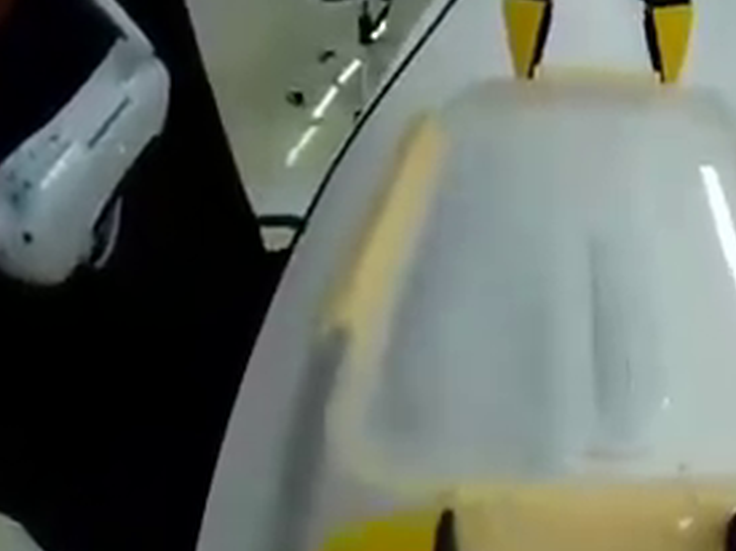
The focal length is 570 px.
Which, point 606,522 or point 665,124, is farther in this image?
point 665,124

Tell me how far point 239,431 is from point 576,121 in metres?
0.273

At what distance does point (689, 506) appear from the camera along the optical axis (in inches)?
3.87

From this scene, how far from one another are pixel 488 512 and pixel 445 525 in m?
0.017

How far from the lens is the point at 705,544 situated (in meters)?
0.094

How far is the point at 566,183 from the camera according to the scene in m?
0.232

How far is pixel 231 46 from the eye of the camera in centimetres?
263.6

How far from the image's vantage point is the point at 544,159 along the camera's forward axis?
24.0cm

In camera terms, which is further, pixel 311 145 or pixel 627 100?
pixel 311 145

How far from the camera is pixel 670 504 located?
0.100 meters

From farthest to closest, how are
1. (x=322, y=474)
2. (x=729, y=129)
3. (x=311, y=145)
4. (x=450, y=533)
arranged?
(x=311, y=145), (x=322, y=474), (x=729, y=129), (x=450, y=533)

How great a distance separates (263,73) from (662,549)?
98.87 inches

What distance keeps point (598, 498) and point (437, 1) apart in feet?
2.686

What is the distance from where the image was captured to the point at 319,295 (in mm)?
418

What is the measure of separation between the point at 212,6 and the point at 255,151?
1767 millimetres

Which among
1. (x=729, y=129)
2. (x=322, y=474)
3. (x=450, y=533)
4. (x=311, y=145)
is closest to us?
(x=450, y=533)

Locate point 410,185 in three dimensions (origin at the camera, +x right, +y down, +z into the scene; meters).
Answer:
(0.017, -0.036, 0.226)

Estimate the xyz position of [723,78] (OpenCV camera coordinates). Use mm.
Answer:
(422, -254, 566)

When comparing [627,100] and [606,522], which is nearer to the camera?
[606,522]

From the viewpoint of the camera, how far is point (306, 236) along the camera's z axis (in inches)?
18.24

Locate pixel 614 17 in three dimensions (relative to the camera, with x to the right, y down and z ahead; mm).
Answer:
(334, -386, 710)

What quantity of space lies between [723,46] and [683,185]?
61.7cm

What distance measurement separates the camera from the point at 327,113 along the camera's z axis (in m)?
2.048
